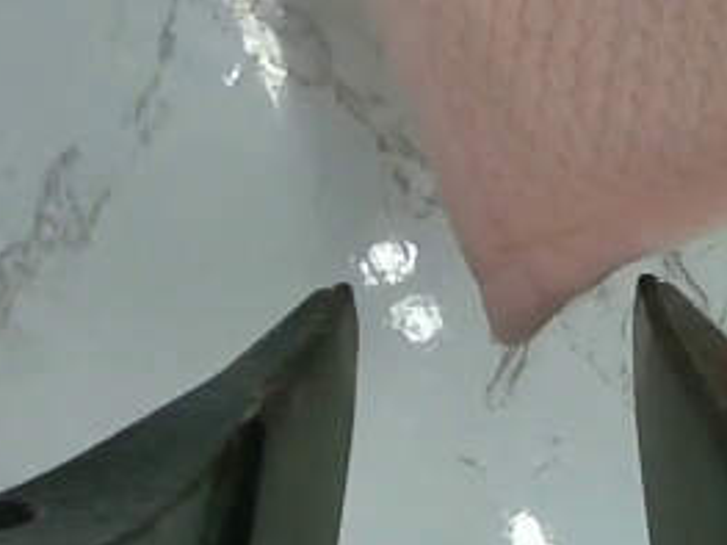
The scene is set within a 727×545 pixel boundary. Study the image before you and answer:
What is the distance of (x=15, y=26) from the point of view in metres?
0.179

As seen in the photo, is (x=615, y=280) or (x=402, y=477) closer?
(x=615, y=280)

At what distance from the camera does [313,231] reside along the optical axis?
0.628 feet

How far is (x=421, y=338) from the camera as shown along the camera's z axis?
0.655ft

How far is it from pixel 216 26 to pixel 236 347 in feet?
0.194

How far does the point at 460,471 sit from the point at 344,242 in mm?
53

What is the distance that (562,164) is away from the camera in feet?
0.509

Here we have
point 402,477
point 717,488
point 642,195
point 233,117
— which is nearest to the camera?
point 717,488

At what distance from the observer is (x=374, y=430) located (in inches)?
8.22

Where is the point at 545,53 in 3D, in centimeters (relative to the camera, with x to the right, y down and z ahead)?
(2.7, -3.2, 15.4)

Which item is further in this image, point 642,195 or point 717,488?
point 642,195

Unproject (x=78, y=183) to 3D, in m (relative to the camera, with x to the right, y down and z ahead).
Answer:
(-0.048, -0.015, 0.190)

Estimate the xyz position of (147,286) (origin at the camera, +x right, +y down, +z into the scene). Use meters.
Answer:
(-0.037, 0.002, 0.198)

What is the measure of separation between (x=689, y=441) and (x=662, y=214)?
56 mm

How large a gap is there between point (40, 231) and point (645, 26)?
0.108 m

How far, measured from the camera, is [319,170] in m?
0.186

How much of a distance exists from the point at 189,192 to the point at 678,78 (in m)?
0.085

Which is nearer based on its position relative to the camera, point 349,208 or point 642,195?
point 642,195

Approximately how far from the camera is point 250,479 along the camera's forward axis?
0.305 ft

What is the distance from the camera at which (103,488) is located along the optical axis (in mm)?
85

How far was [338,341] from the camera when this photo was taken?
13.5cm

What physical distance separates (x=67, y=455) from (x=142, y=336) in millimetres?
30

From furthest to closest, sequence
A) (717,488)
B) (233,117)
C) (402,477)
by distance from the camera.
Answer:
(402,477), (233,117), (717,488)
